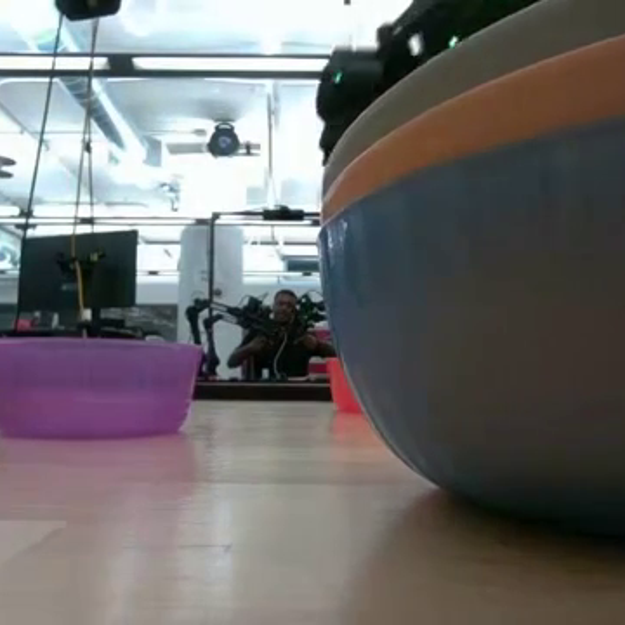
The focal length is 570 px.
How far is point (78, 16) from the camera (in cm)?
50.6
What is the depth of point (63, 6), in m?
0.493
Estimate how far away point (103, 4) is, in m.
0.531
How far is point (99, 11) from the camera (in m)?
0.520
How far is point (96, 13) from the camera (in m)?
0.518
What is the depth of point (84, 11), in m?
0.511
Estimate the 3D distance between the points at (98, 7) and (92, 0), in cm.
0.9
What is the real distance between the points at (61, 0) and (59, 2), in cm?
0.3
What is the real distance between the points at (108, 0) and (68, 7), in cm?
5.7
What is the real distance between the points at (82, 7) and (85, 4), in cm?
0.5
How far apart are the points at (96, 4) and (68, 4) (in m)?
0.045
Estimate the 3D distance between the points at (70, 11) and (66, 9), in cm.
0.3
